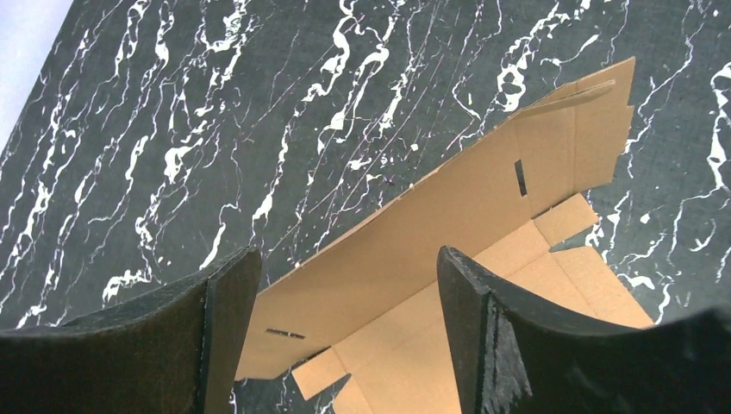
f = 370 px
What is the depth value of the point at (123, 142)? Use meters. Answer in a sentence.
In camera coordinates, the point at (123, 142) has a depth of 0.425 m.
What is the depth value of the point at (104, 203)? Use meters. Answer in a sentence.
In camera coordinates, the point at (104, 203) has a depth of 0.417 m.
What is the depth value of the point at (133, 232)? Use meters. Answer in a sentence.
In camera coordinates, the point at (133, 232) has a depth of 0.400 m.
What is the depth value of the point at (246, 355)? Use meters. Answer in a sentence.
In camera coordinates, the point at (246, 355) has a depth of 0.276 m.
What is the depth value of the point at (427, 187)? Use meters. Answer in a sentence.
In camera coordinates, the point at (427, 187) has a depth of 0.207 m.
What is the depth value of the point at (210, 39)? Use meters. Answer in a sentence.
In camera coordinates, the point at (210, 39) has a depth of 0.419 m.
